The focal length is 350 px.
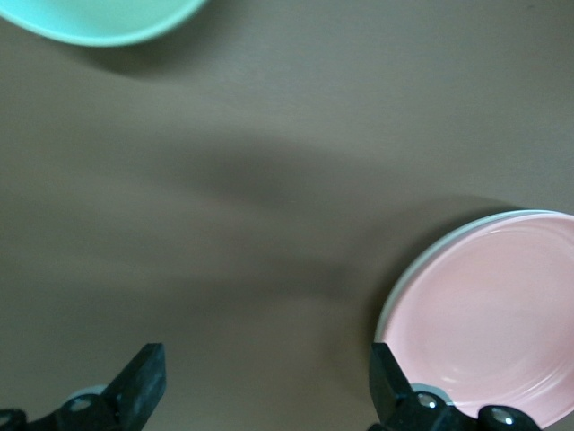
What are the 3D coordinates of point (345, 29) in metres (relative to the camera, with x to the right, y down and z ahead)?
(0.033, -0.114, 0.206)

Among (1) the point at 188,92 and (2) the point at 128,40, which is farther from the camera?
(1) the point at 188,92

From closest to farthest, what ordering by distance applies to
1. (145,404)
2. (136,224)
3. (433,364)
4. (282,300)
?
(145,404), (136,224), (282,300), (433,364)

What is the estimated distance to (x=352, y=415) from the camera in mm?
294

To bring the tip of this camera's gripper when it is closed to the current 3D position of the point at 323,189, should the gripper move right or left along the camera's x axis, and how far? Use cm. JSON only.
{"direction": "right", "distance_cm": 3.3}

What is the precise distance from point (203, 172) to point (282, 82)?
75mm

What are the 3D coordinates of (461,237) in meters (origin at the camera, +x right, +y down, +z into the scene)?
(0.113, 0.012, 0.228)

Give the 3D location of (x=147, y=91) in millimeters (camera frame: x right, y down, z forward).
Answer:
(-85, -77, 206)

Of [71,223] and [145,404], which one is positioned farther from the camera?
[71,223]

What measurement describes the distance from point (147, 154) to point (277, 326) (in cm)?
15.2

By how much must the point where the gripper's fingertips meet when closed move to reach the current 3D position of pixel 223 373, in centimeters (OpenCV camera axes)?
(-4.1, 5.7, 10.6)

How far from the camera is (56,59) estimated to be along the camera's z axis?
198mm

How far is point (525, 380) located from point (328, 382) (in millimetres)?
165

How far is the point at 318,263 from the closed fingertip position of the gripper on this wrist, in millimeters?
96

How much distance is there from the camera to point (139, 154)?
0.22 metres

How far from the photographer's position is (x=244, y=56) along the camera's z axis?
205mm

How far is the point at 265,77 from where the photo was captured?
0.21 m

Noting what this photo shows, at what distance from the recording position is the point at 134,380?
4.79 inches

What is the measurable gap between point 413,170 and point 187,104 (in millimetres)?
152

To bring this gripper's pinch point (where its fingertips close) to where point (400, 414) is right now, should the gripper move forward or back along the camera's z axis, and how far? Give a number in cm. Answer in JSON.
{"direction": "back", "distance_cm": 6.5}

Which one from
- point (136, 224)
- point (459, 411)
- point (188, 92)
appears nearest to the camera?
point (459, 411)

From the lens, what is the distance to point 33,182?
216 mm

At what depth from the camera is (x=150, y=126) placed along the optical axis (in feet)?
0.70

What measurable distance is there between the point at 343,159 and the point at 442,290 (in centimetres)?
12.3

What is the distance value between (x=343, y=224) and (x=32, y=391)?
26.4 centimetres

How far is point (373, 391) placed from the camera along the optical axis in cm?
14.2

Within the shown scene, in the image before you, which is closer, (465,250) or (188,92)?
(188,92)
